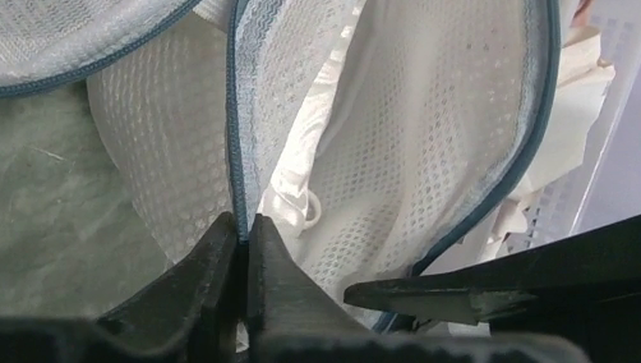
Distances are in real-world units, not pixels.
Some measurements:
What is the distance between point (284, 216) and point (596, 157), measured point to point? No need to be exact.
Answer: 17 in
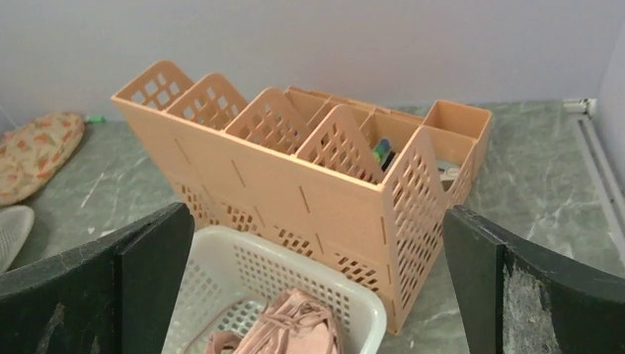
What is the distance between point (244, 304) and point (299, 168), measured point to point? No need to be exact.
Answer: 12 in
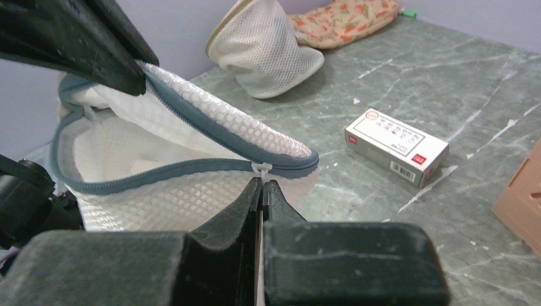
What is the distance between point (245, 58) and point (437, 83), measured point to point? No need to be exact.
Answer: 12 in
